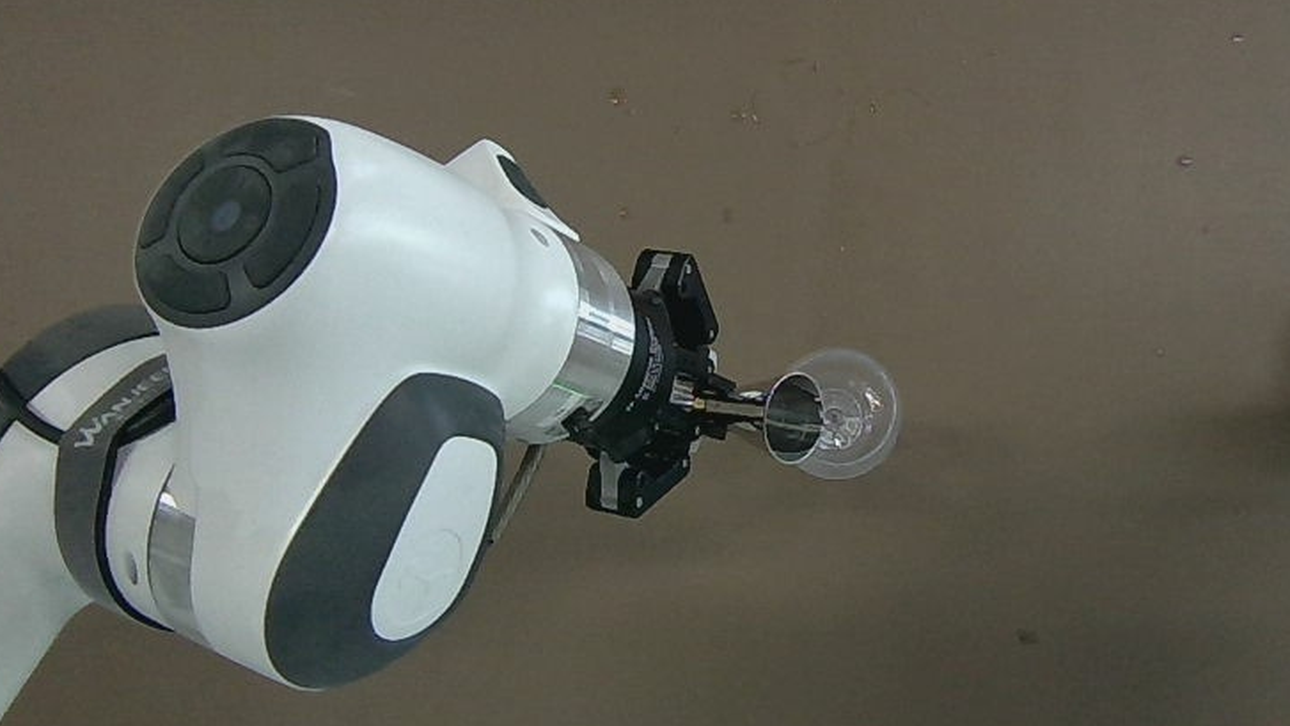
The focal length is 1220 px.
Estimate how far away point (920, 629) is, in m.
0.835
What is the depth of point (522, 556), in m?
0.841
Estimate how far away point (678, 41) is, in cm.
88.1
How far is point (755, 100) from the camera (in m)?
0.878
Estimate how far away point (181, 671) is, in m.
0.819
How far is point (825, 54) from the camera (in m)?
0.879
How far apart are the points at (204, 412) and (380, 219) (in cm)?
7.6
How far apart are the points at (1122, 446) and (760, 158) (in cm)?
32.6
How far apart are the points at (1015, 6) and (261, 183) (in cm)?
64.7
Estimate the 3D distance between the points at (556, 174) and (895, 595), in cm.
38.2
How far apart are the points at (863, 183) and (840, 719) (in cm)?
37.3
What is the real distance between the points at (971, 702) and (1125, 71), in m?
0.459
